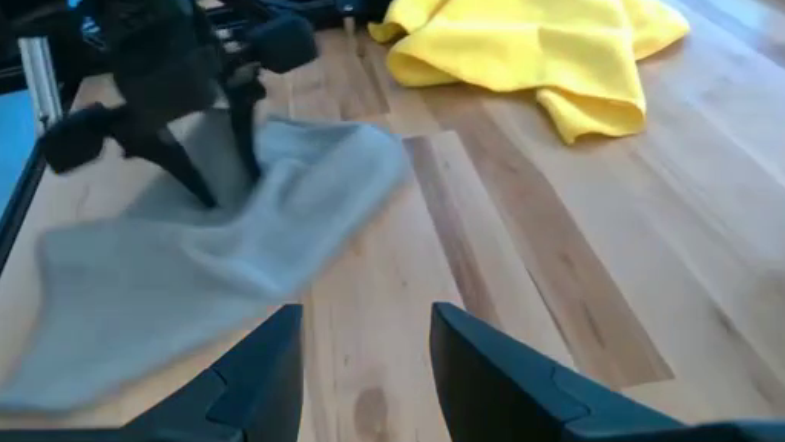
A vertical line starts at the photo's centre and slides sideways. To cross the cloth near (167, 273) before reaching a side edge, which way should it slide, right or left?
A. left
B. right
A.

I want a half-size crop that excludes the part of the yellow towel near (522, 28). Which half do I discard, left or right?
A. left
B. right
B.

